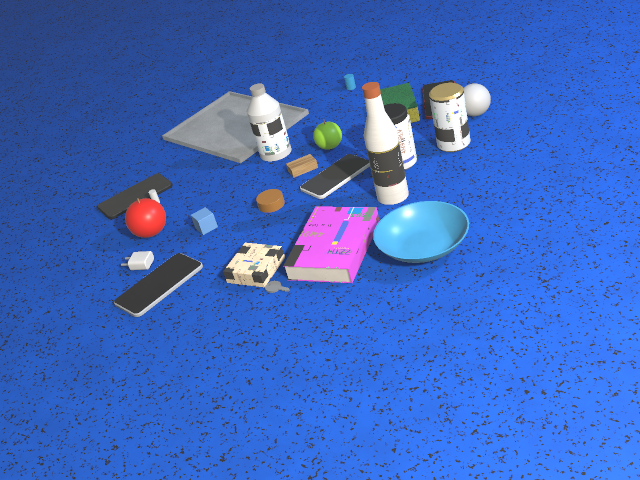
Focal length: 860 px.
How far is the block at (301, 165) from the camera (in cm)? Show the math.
Actual size ≈ 6.0 cm
Opposite edges: (288, 171), (315, 160)
Size in pixels = √((315 − 288)² + (171 − 160)²) = 29 px
Depth = focal length × actual size ÷ size in pixels = 860 × 6.0 ÷ 29 = 177.9 cm
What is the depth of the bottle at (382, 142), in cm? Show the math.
Actual size ≈ 5.7 cm
Opposite edges: (366, 146), (398, 139)
Size in pixels = √((398 − 366)² + (146 − 139)²) = 33 px
Depth = focal length × actual size ÷ size in pixels = 860 × 5.7 ÷ 33 = 148.5 cm
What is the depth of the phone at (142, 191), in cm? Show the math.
Actual size ≈ 15.3 cm
Opposite edges: (103, 212), (167, 179)
Size in pixels = √((167 − 103)² + (212 − 179)²) = 72 px
Depth = focal length × actual size ÷ size in pixels = 860 × 15.3 ÷ 72 = 182.8 cm
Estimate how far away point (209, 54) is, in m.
2.381
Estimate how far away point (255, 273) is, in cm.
147.7
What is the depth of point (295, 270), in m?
1.469
